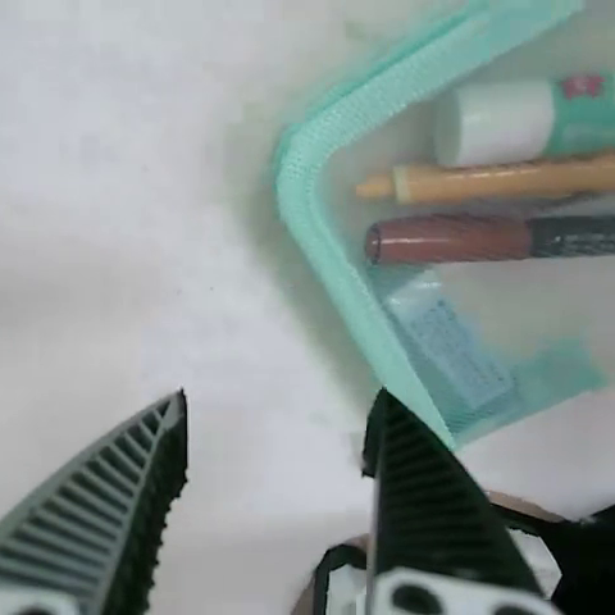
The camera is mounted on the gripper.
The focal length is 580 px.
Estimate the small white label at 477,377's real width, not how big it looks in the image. 1.7 centimetres
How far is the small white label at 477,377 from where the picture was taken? 20.7 centimetres
